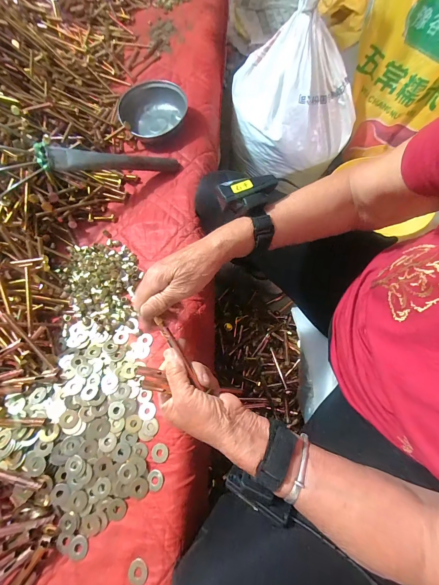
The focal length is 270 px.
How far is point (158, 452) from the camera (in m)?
0.337
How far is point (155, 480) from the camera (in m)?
0.325
